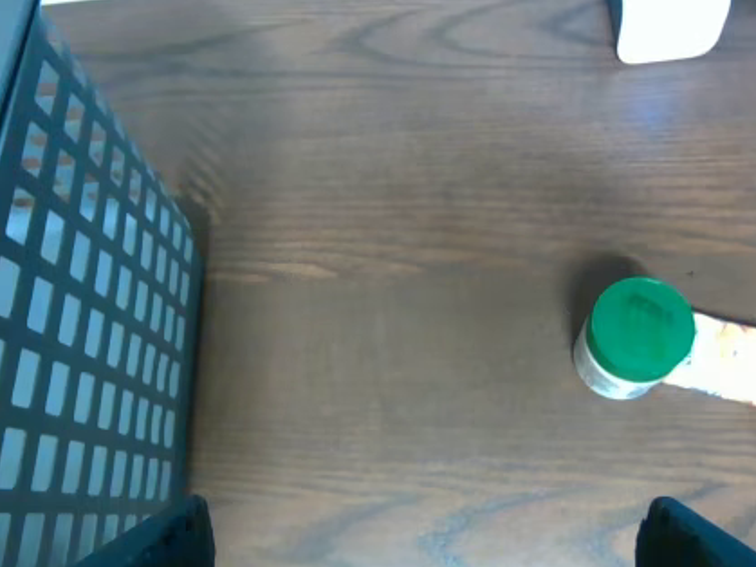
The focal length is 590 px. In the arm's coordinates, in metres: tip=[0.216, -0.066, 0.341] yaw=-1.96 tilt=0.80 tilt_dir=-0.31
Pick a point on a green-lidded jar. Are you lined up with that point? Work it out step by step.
Green-lidded jar: pixel (636, 340)
Where the gripper would land if lowered straight down: (458, 532)
Offset right in the image ~ 0.115 m
Offset up in the image ~ 0.114 m
Image right, in the arm's axes = (cos(yaw), sin(yaw)) = (cos(-1.96), sin(-1.96)) = (-0.379, -0.925)
Image up, in the arm's axes = (-sin(yaw), cos(yaw)) = (0.925, -0.379)
Move = offset right * image right + offset up * image up = 0.115 * (-0.379, -0.925) + 0.114 * (0.925, -0.379) = (0.062, -0.150) m
Target = tip + move = (0.216, -0.066) + (0.062, -0.150) = (0.278, -0.216) m
Length of the move = sqrt(0.062**2 + (-0.150)**2) = 0.162 m
Lined up (within 0.02 m)? 0.162 >= 0.02, so no
